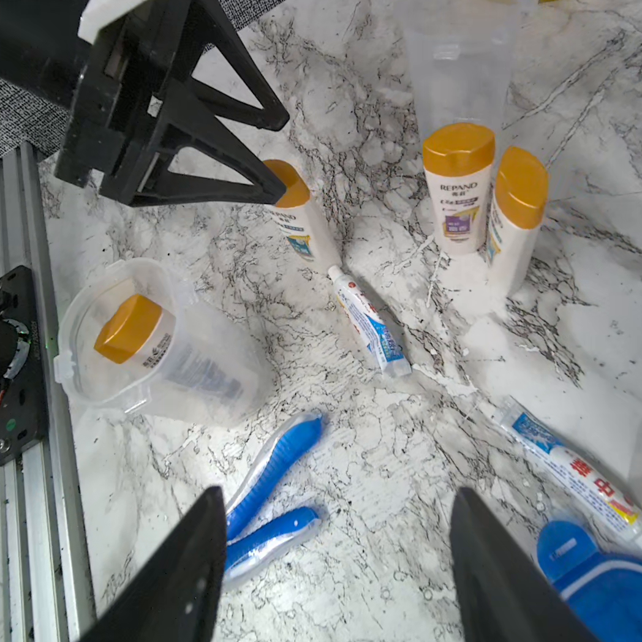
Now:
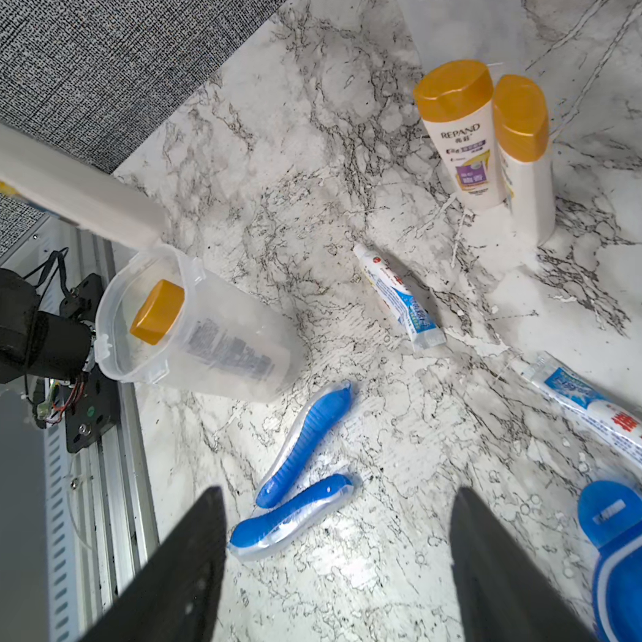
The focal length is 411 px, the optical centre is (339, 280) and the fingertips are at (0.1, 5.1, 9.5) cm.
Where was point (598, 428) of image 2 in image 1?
[558, 472]
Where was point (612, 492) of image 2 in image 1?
[567, 531]
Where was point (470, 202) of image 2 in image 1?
[447, 247]
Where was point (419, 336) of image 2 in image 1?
[389, 365]
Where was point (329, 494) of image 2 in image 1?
[296, 528]
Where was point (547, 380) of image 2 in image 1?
[514, 425]
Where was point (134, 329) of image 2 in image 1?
[99, 345]
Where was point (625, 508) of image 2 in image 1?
[576, 546]
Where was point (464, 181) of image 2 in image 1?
[449, 228]
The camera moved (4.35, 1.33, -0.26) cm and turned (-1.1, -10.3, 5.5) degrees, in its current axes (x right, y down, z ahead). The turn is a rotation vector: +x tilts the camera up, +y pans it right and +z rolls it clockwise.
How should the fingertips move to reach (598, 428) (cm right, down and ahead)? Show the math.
Match in image 1: (558, 472)
Lens distortion: small
Without the rotation = (558, 472) rotated by (1.1, 10.3, -5.5) degrees = (682, 458)
Parallax in x = 682 - 598 = 84 px
Pixels from centre = 682 - 339 = 343 px
Depth = (focal length * move right - pixels from centre * move ahead) / parallax = (411 * 4.35 - 343 * (-0.26)) / 84 = (1787.85 - (-89.18)) / 84 = 1877.03 / 84 = 22.3 cm
Right of the camera: about 14.1 cm
Down from the camera: about 7.6 cm
From the fingertips = (right, down, depth) - fingertips = (14.1, 7.6, 22.3) - (0.1, 5.1, 9.5) = (14.0, 2.5, 12.8) cm
Is that point where the fingertips would close? no
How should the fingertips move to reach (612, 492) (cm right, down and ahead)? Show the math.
Match in image 1: (567, 531)
Lens distortion: small
Without the rotation = (567, 531) rotated by (1.1, 10.3, -5.5) degrees = (699, 524)
Parallax in x = 699 - 612 = 87 px
Pixels from centre = 699 - 339 = 360 px
Depth = (focal length * move right - pixels from centre * move ahead) / parallax = (411 * 4.35 - 360 * (-0.26)) / 87 = (1787.85 - (-93.6)) / 87 = 1881.45 / 87 = 21.6 cm
Right of the camera: about 14.4 cm
Down from the camera: about 10.5 cm
From the fingertips = (right, down, depth) - fingertips = (14.4, 10.5, 21.6) - (0.1, 5.1, 9.5) = (14.3, 5.4, 12.1) cm
Is that point where the fingertips would close? no
